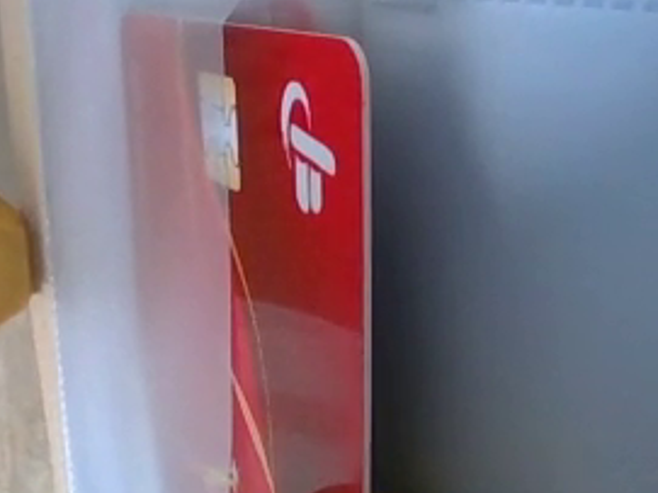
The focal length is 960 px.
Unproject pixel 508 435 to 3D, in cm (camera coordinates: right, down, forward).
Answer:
(1.6, 1.7, 8.5)

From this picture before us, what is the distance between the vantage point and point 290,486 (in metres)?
0.09

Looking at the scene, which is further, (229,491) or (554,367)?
(229,491)

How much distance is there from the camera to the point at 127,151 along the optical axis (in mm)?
119

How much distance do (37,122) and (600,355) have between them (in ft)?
0.32

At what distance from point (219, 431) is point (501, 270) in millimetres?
45

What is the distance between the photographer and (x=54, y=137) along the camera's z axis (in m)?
0.14

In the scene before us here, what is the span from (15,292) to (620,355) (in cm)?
9.8

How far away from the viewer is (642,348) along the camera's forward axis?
0.07m

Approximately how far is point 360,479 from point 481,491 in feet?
0.05

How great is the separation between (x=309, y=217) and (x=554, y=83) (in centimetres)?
2.2

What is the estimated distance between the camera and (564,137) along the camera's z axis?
0.07 meters

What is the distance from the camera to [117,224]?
125 millimetres

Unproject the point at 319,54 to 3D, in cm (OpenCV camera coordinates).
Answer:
(-0.1, -1.5, 7.3)

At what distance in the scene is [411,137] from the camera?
85mm

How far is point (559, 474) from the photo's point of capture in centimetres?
8.1

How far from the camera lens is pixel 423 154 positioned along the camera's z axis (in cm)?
8.5

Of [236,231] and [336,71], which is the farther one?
[236,231]

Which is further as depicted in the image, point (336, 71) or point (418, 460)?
point (418, 460)

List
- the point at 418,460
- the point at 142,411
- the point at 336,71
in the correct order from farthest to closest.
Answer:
the point at 142,411
the point at 418,460
the point at 336,71

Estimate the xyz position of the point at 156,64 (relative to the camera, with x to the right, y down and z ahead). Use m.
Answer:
(-0.020, -0.021, 0.108)

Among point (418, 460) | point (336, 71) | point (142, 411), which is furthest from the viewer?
point (142, 411)

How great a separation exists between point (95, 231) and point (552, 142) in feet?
0.25
